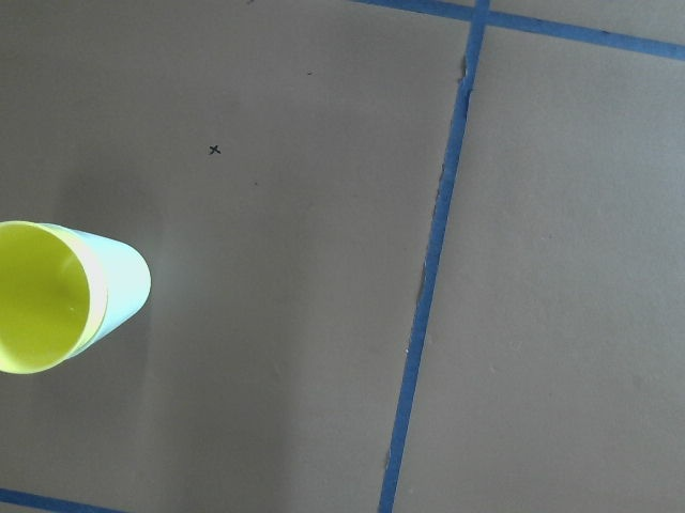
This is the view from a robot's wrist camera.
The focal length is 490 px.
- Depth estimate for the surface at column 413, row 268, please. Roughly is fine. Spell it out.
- three hundred fifty-one millimetres
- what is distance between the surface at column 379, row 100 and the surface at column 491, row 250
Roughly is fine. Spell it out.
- one hundred thirty-two millimetres
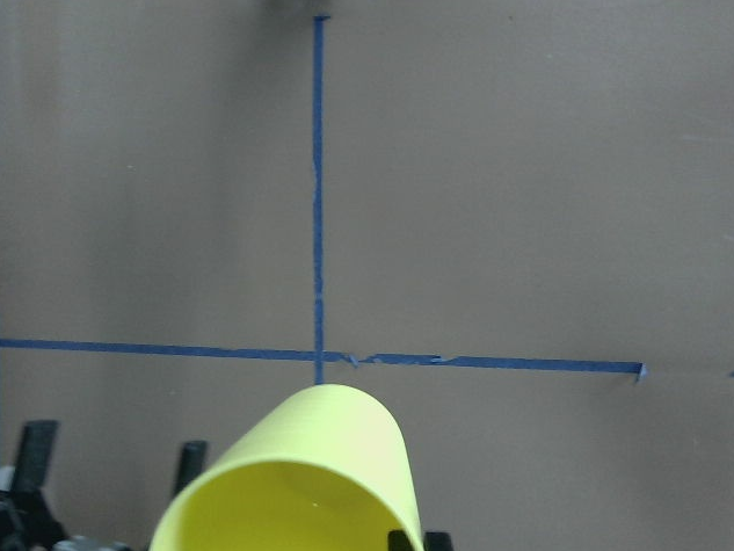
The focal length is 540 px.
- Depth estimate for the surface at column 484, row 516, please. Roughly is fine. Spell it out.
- five hundred fifteen millimetres
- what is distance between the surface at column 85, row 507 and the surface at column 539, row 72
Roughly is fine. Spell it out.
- six hundred sixty-nine millimetres
